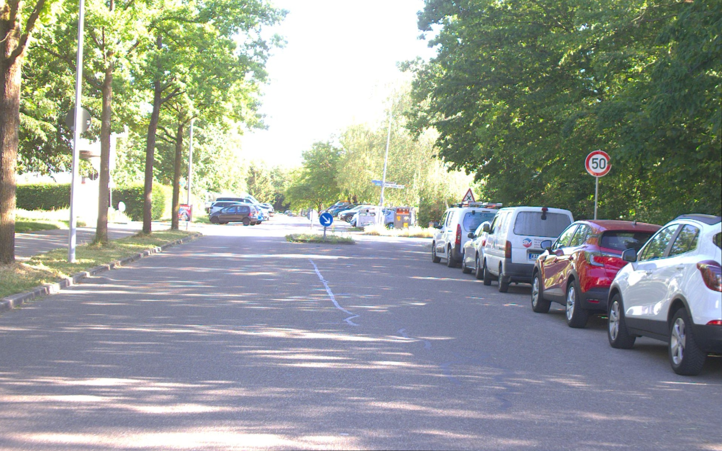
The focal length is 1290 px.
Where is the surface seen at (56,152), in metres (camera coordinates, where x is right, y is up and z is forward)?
(-10.92, 2.47, 46.50)

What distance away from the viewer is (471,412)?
387 inches

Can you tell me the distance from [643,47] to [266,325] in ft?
50.8

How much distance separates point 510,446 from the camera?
8.53 metres

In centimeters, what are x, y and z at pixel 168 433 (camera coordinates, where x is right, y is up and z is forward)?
(-129, -143, 873)

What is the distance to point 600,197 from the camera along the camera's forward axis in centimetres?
3389

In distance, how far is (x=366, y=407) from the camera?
9.89 m

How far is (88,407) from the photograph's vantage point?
31.7ft

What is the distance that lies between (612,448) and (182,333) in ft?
25.1

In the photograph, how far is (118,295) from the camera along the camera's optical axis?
68.7 ft

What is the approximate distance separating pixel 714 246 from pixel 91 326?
24.5 ft

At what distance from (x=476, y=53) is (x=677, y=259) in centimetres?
2615

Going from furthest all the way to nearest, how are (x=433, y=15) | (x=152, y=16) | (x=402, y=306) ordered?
1. (x=433, y=15)
2. (x=152, y=16)
3. (x=402, y=306)

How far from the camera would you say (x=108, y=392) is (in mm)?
10420

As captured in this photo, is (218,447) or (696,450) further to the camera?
(696,450)

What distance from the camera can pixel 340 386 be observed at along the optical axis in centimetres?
1104

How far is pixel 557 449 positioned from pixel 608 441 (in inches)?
25.2

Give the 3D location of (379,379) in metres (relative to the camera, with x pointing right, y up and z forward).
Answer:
(0.19, -1.41, 11.51)

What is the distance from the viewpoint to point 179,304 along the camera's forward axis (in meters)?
19.6

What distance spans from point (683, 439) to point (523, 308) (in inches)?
492

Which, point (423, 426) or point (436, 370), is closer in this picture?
point (423, 426)

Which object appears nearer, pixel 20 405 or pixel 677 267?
pixel 20 405

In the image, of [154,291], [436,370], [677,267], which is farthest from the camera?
[154,291]
